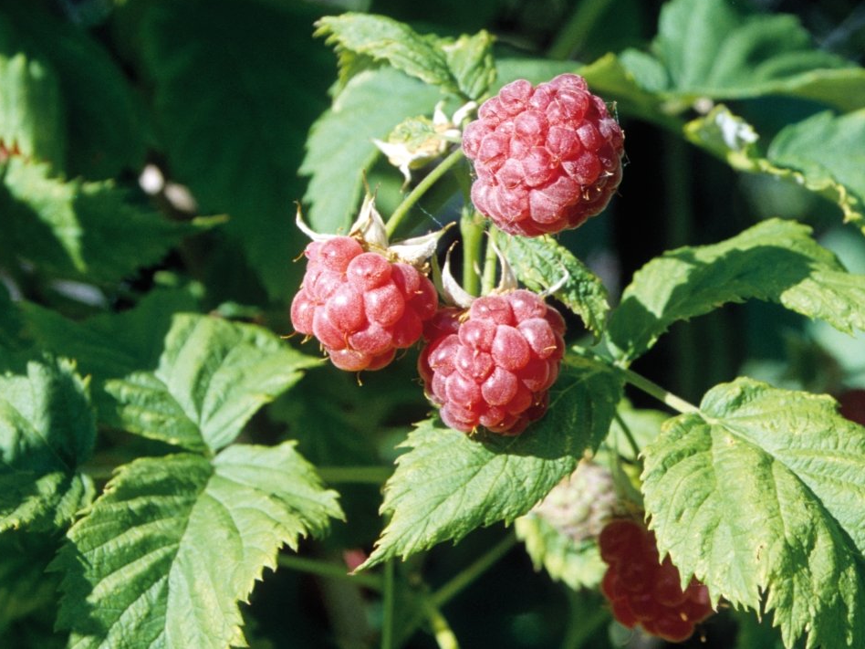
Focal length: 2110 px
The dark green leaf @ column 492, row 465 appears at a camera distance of 255mm.
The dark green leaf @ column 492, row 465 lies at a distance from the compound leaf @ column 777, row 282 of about 44mm.
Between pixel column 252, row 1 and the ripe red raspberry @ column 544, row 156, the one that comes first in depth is the ripe red raspberry @ column 544, row 156.
